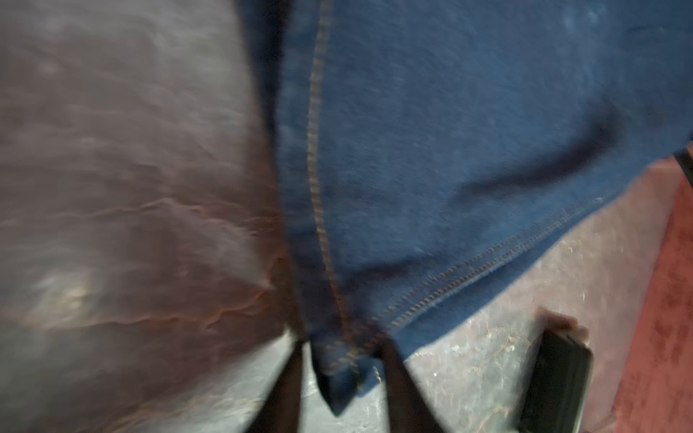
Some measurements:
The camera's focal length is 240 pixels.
Q: Along the gripper's pointing direction, would the denim skirt seen at x=449, y=131 lie beyond a 3.6 inches advance? Write 1 for yes and 0 for no.
A: 0
Q: From the wrist camera view, is the denim skirt seen at x=449, y=131 on the gripper's left side? Write 1 for yes and 0 for no.
A: 0
